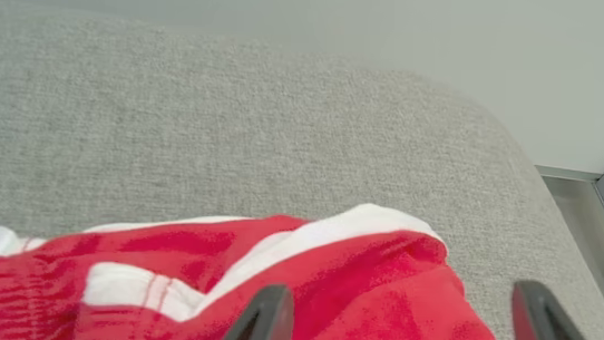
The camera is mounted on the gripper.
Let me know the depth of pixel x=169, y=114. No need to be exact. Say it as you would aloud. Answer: Two hundred fifty-three millimetres
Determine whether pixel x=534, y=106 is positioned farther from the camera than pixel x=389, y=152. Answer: Yes
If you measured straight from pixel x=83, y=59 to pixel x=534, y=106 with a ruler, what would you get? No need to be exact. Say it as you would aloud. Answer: Six hundred twenty-one millimetres
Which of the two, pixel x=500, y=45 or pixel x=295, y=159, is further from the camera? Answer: Pixel x=500, y=45
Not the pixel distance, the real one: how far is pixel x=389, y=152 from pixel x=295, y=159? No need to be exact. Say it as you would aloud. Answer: Fifty-five millimetres
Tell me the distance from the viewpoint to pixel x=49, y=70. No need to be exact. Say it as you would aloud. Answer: Two hundred fifty-two millimetres
